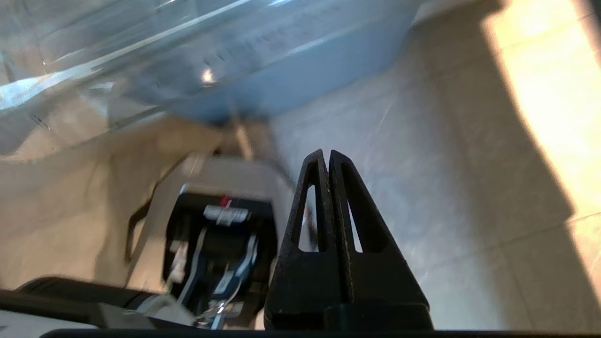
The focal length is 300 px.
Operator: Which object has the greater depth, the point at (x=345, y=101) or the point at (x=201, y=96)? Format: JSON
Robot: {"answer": "point at (x=345, y=101)"}
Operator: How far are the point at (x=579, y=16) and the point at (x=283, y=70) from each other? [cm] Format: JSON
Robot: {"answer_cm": 102.7}
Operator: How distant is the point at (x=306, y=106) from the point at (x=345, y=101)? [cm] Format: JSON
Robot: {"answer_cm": 13.7}
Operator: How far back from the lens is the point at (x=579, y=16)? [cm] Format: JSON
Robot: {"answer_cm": 100.0}
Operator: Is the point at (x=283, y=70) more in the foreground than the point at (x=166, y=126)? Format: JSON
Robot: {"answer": true}
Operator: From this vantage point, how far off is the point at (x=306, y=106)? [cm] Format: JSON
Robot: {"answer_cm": 107.6}
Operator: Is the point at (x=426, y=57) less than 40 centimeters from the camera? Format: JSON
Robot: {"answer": false}
